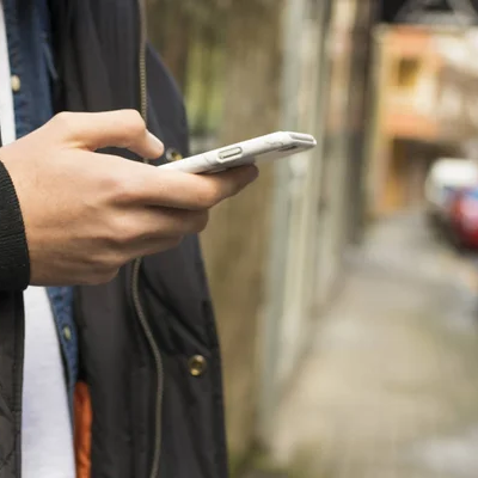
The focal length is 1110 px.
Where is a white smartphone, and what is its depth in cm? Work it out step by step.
Location: (245, 153)
Endpoints: (159, 166), (313, 138)
Span in the image = sqrt((313 - 159)^2 + (166 - 138)^2) = 157 px
Actual span ≈ 10.3 cm
Depth = focal length * actual span / span in the image = 1110 * 10.3 / 157 = 72.8 cm
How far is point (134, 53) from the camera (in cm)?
92.8
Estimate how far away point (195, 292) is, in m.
0.968
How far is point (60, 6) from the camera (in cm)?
90.6
